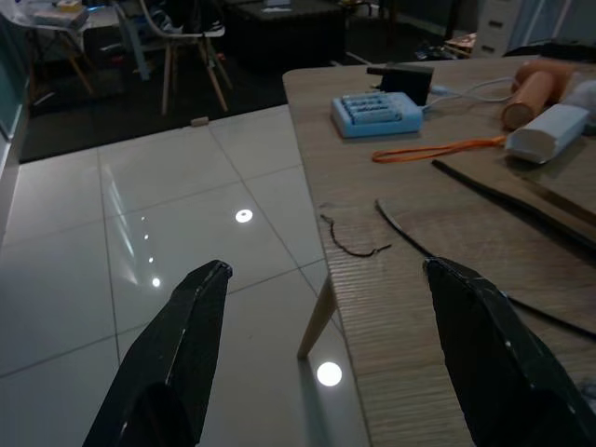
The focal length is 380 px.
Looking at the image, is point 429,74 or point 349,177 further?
point 429,74

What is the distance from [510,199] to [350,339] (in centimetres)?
18.2

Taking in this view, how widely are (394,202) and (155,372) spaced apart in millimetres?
259

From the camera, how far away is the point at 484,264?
245 millimetres

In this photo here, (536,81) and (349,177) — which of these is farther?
(536,81)

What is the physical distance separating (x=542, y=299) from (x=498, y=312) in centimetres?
17.6

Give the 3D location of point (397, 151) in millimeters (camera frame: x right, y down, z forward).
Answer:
(88, -70, 365)

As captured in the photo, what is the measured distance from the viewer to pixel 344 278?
241 mm

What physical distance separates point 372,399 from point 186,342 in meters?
0.134

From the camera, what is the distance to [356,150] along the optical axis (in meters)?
0.370

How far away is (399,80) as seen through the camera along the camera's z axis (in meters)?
0.431

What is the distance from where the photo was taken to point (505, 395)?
0.071 meters

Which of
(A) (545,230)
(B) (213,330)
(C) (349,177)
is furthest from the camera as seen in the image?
(C) (349,177)

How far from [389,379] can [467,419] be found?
4.26 inches

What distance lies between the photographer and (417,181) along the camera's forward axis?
32.6cm

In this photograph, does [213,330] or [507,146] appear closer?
[213,330]

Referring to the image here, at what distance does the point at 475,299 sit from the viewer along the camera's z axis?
3.27 inches

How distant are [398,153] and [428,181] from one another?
0.053 metres

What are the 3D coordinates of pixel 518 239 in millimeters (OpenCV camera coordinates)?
(147, 11, 263)

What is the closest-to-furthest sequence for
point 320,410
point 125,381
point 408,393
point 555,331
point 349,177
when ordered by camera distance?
1. point 125,381
2. point 408,393
3. point 555,331
4. point 349,177
5. point 320,410

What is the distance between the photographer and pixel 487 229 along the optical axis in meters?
0.272

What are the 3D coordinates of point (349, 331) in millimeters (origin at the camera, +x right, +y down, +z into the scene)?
(24, 60, 211)

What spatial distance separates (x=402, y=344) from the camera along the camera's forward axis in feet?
0.662
